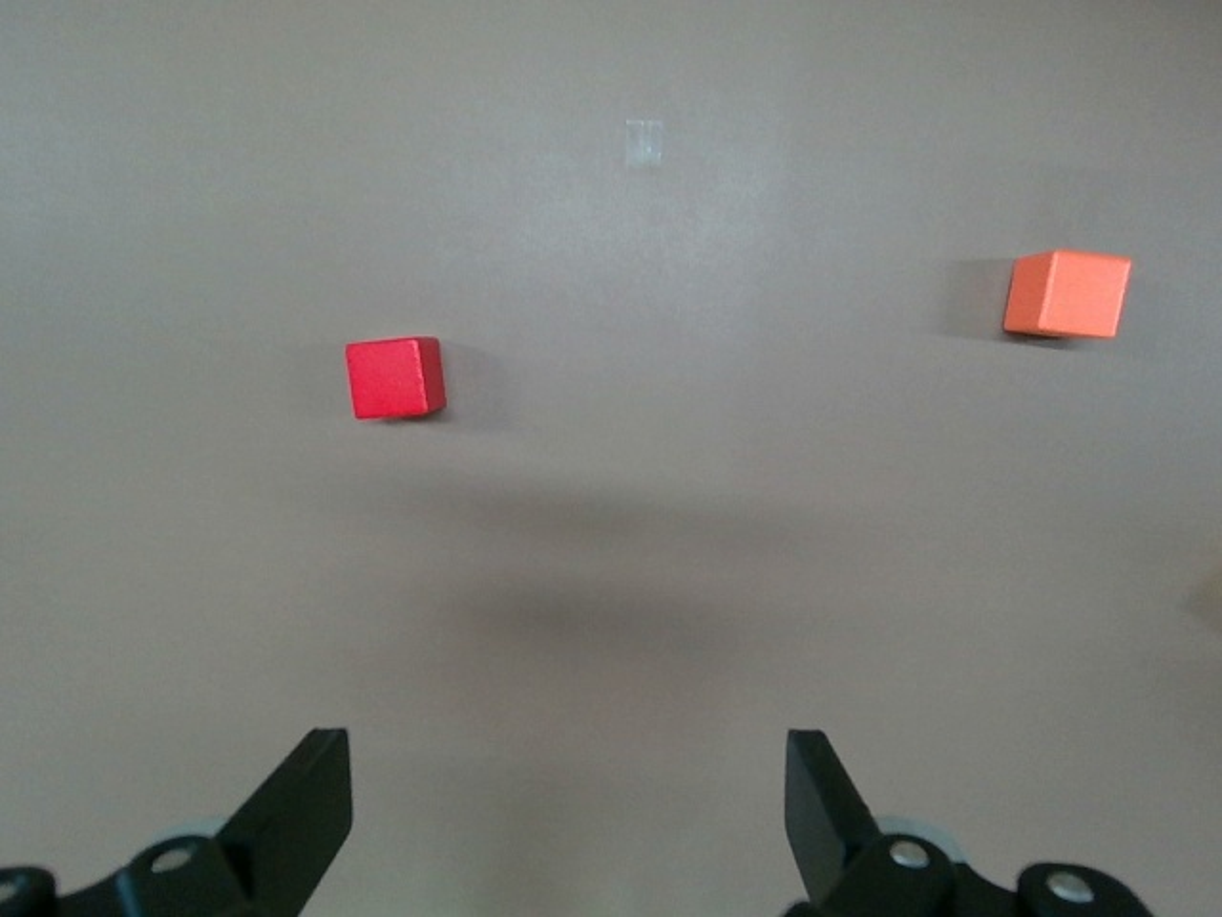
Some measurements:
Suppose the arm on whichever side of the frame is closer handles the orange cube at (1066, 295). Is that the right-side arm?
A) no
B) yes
B

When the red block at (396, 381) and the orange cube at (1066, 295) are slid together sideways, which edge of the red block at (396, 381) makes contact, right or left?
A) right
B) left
A

